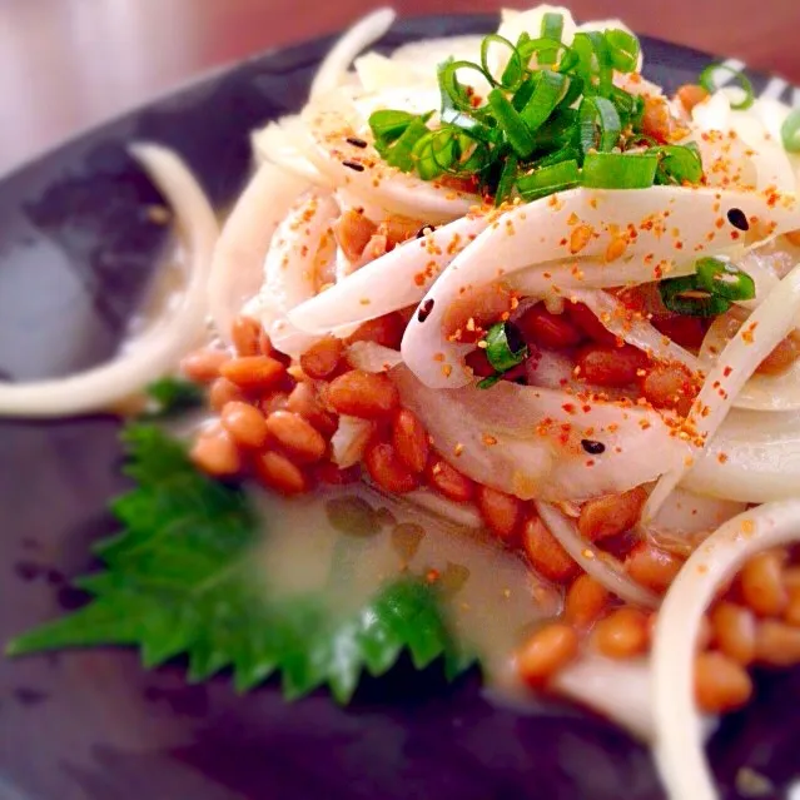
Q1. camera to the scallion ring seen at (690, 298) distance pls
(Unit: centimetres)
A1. 19 cm

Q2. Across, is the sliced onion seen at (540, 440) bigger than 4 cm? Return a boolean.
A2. false

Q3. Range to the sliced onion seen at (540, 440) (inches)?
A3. 8 in

